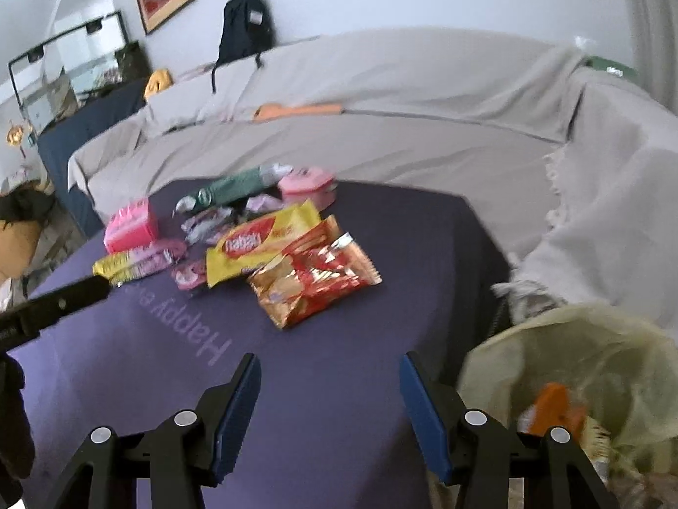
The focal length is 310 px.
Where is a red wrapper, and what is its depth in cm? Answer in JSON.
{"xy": [324, 264], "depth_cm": 23.4}
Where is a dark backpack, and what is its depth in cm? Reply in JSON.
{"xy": [248, 33], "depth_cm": 93.6}
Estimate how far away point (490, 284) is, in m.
0.30
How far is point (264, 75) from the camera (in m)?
0.98
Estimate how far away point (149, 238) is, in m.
0.35
